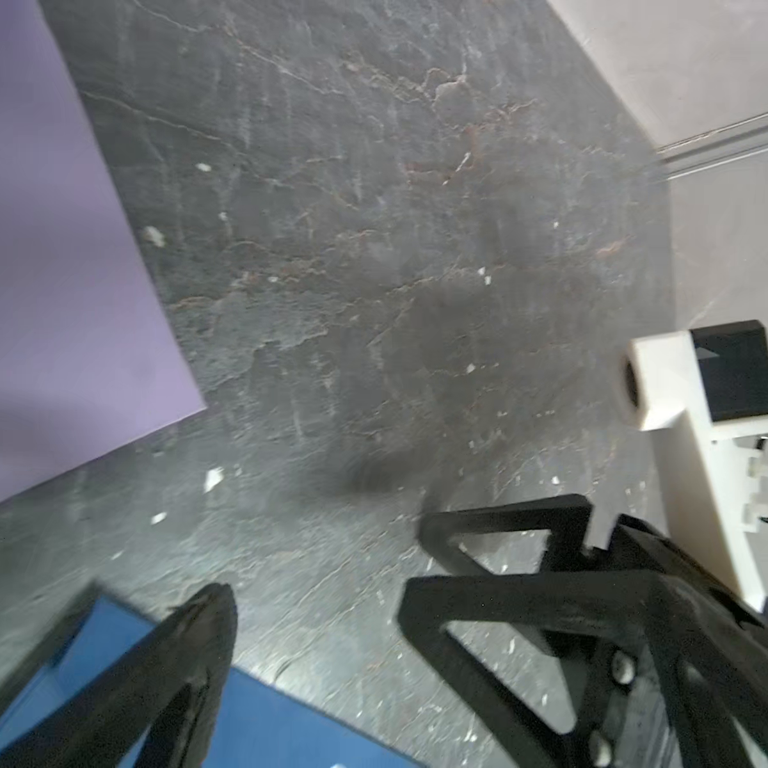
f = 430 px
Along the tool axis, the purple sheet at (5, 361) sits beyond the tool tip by 1.0 in.
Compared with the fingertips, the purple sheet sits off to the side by 3.9 in left.
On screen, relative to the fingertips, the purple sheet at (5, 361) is higher.
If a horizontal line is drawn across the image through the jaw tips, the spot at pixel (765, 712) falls below it.
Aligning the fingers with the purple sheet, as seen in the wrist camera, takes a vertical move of 1.8 in up.
